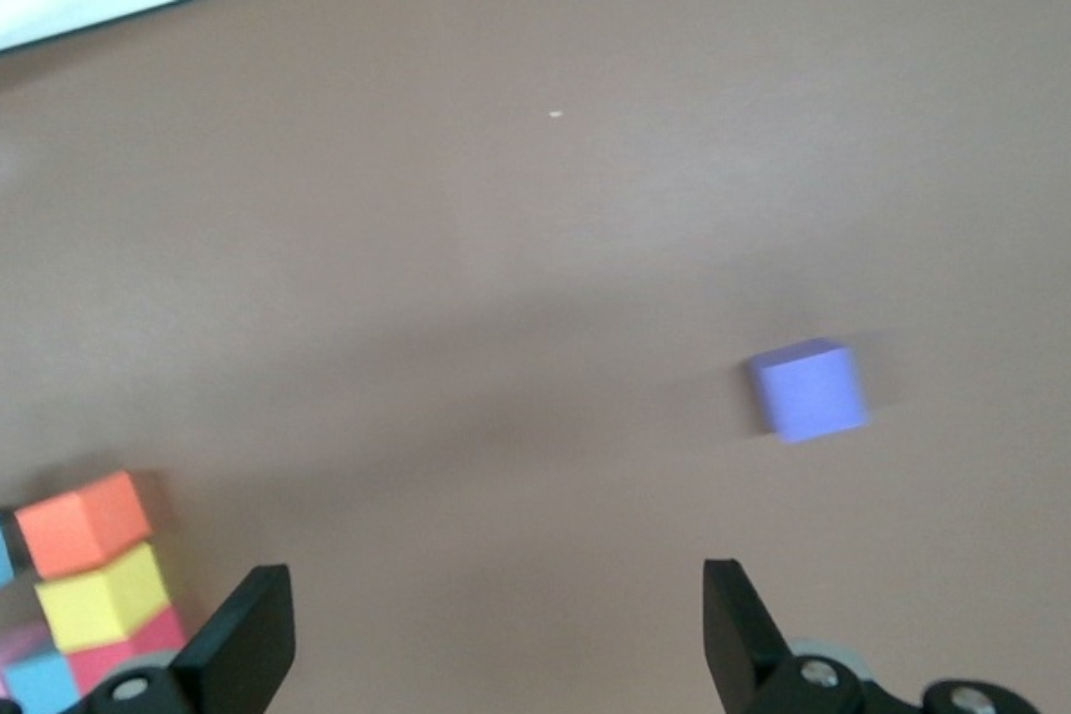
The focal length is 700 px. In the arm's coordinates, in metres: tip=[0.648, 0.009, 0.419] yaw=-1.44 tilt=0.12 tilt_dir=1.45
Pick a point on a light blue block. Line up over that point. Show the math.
Light blue block: at (806, 381)
Where the gripper would land: (585, 347)
Offset right in the picture ≈ 0.166 m
Offset up in the picture ≈ -0.019 m
Picture right, in the arm's axes = (cos(yaw), sin(yaw)) = (cos(-1.44), sin(-1.44)) = (0.130, -0.991)
Picture up, in the arm's axes = (-sin(yaw), cos(yaw)) = (0.991, 0.130)
Move = offset right × picture right + offset up × picture up = 0.166 × (0.130, -0.991) + (-0.019) × (0.991, 0.130) = (0.003, -0.167) m
Target = tip + move = (0.648, 0.009) + (0.003, -0.167) = (0.651, -0.158) m
Length of the move = √(0.003² + (-0.167)²) = 0.167 m
Already lined up (within 0.02 m)? 0.167 ≥ 0.02, so no
